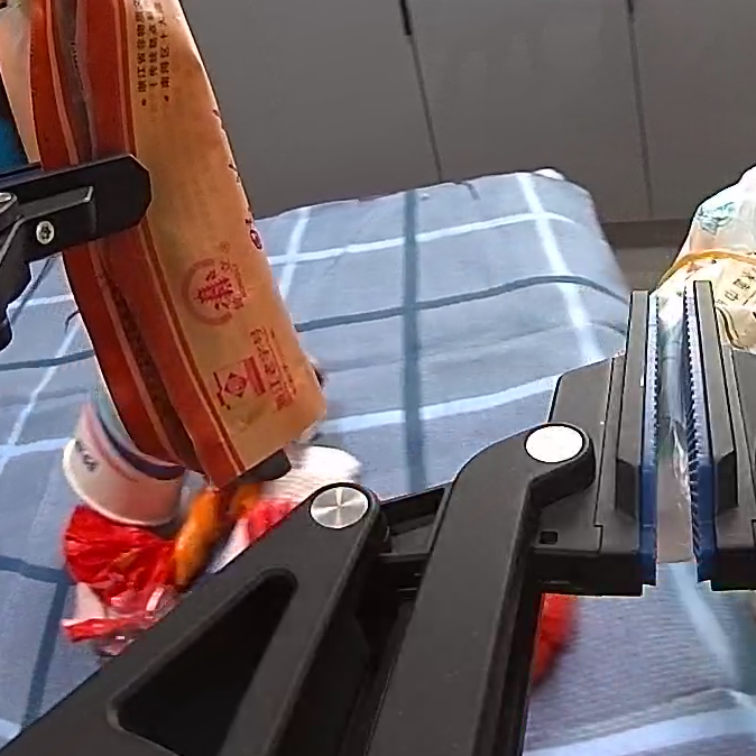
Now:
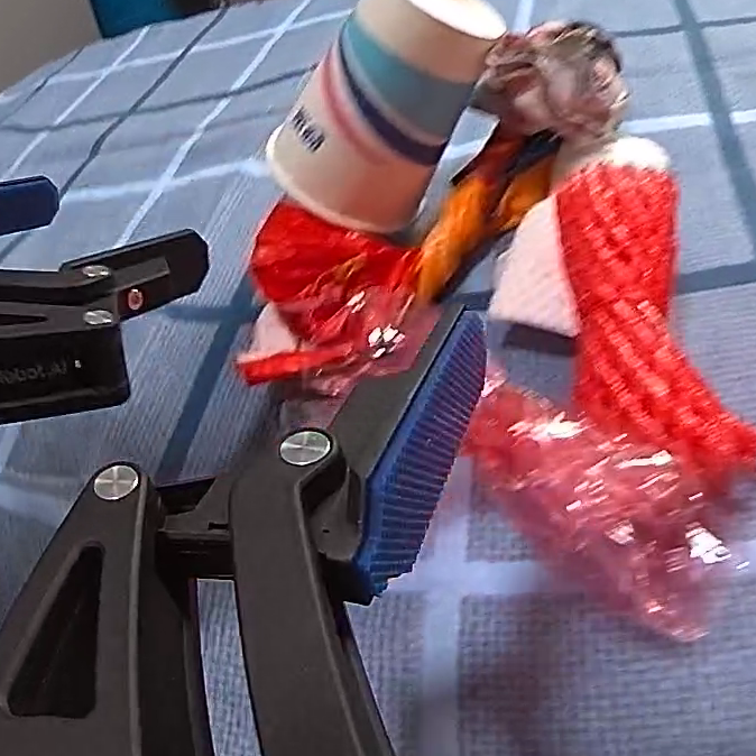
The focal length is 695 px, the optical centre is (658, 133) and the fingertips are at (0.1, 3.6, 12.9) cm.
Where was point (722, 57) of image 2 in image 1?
[428, 344]
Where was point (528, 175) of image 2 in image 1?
[251, 481]
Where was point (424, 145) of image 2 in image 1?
[166, 467]
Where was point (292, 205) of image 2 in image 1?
[85, 507]
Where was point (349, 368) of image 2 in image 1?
[137, 631]
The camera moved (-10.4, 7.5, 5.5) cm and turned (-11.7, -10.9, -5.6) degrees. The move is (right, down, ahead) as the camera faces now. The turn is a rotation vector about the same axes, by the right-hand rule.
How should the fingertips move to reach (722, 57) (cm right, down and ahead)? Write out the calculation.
Match in image 1: (428, 344)
Lens distortion: too large to triangulate
Depth by eye ≈ 37.2 cm
Right of the camera = (x − centre x) × depth / focal length = (722 − 658) × 37.2 / 695 = 3.4 cm
Down from the camera = (y − centre y) × depth / focal length = (57 − 133) × 37.2 / 695 = -4.1 cm
Offset = (right, down, depth) − fingertips = (3.4, -4.1, 37.2) − (0.1, 3.6, 12.9) = (3.3, -7.7, 24.3) cm
Between the fingers? no
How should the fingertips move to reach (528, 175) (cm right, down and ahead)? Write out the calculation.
Match in image 1: (251, 481)
Lens distortion: too large to triangulate
Depth by eye ≈ 26.9 cm
Right of the camera = (x − centre x) × depth / focal length = (528 − 658) × 26.9 / 695 = -5.0 cm
Down from the camera = (y − centre y) × depth / focal length = (175 − 133) × 26.9 / 695 = 1.6 cm
Offset = (right, down, depth) − fingertips = (-5.0, 1.6, 26.9) − (0.1, 3.6, 12.9) = (-5.1, -2.0, 14.0) cm
Between the fingers? no
